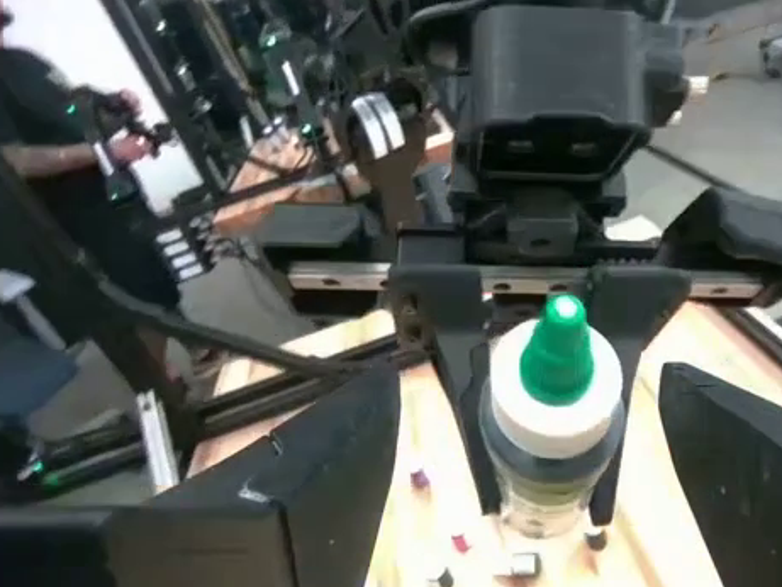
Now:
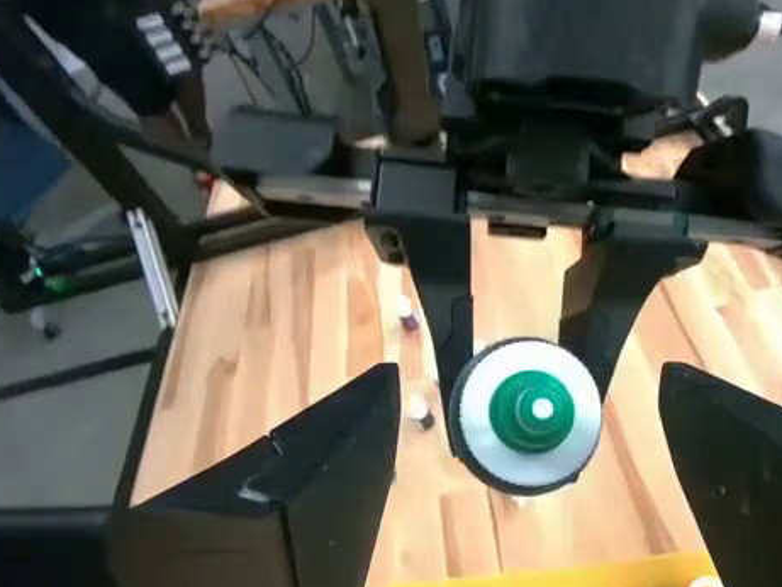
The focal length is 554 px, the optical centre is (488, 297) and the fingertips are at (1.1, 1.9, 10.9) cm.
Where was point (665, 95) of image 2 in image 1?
[631, 123]
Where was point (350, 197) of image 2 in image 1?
[372, 279]
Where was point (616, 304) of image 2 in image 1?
[620, 341]
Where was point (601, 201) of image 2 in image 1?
[593, 263]
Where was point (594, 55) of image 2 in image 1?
[569, 95]
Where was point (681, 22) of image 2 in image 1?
[630, 63]
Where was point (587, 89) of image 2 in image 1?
[567, 125]
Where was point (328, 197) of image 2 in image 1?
[352, 280]
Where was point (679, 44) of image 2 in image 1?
[632, 80]
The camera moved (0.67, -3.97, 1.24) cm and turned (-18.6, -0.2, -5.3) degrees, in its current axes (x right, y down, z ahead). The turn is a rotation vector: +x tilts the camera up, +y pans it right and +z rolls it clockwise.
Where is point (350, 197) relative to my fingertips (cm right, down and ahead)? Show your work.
Match in image 1: (372, 279)
Lens distortion: small
Corrected for the turn = (372, 279) rotated by (18.6, 0.2, 5.3) degrees = (377, 79)
Shift in y = 79 - 197 = -118 px
Pixels from centre = 79 - 297 = -218 px
Depth = (focal length × move down - pixels from centre × move ahead) / shift = (554 × (-3.97) - (-218) × 1.24) / (-118) = (-2199.38 - (-270.32)) / (-118) = -1929.06 / (-118) = 16.3 cm
Right of the camera = (x - centre x) × depth / focal length = (350 - 488) × 16.3 / 554 = -4.1 cm
Down from the camera = (y - centre y) × depth / focal length = (197 - 297) × 16.3 / 554 = -2.9 cm
From the fingertips = (right, down, depth) - fingertips = (-4.1, -2.9, 16.3) - (1.1, 1.9, 10.9) = (-5.2, -4.8, 5.4) cm
Between the fingers? no
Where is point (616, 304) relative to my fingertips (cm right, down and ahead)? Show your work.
Match in image 1: (620, 341)
Lens distortion: small
Corrected for the turn = (620, 341) rotated by (18.6, 0.2, 5.3) degrees = (629, 171)
Shift in y = 171 - 304 = -133 px
Pixels from centre = 171 - 297 = -126 px
Depth = (focal length × move down - pixels from centre × move ahead) / shift = (554 × (-3.97) - (-126) × 1.24) / (-133) = (-2199.38 - (-156.24)) / (-133) = -2043.14 / (-133) = 15.4 cm
Right of the camera = (x - centre x) × depth / focal length = (616 - 488) × 15.4 / 554 = 3.6 cm
Down from the camera = (y - centre y) × depth / focal length = (304 - 297) × 15.4 / 554 = 0.2 cm
From the fingertips = (right, down, depth) - fingertips = (3.6, 0.2, 15.4) - (1.1, 1.9, 10.9) = (2.5, -1.7, 4.5) cm
Between the fingers? no
